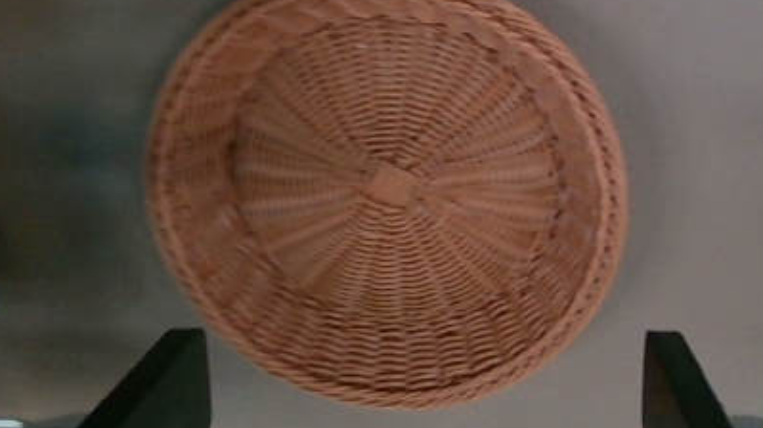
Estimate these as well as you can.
[request] Hey, is the hand aimed at the round brown wicker basket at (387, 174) to within about 0.05 m? True or false?
[reply] False
[request] How far is the round brown wicker basket in front of your fingers, counting only the gripper's forward direction? I need it in m.
[reply] 0.313 m
